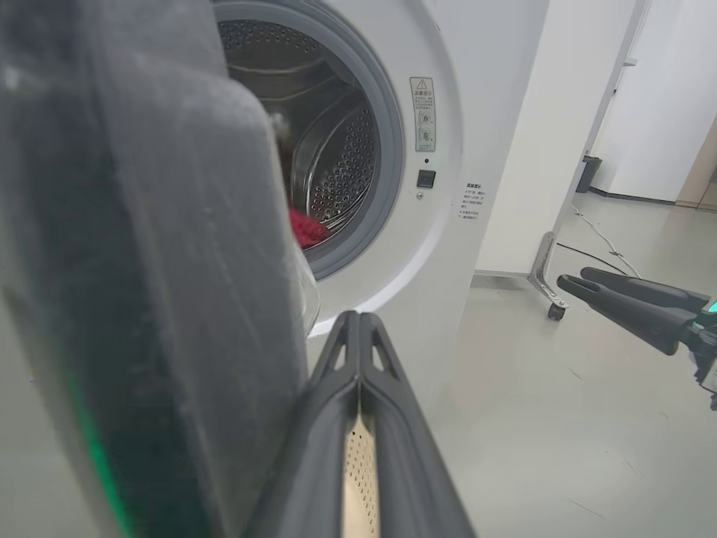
Say whether the point at [600, 482] sits closer to the lens than the point at [654, 162] does. yes
What's the range from the camera to the point at [547, 347], in millimeters? The depth is 966 millimeters.
i need the depth for the point at [464, 419]
[millimeters] About 709 millimeters from the camera.
At what distance from the camera does the point at [547, 104] appear, in millimeters? About 951 millimeters from the camera.
which one is more distant the point at [524, 150] or the point at [425, 81] The point at [524, 150], I'd say.
How distant is the point at [600, 482] from the point at [547, 104], in millimeters? The distance is about 873 millimeters.
Judging from the image, how far is the point at [547, 347] from the point at [464, 419], in millimeters? I get 400 millimeters.
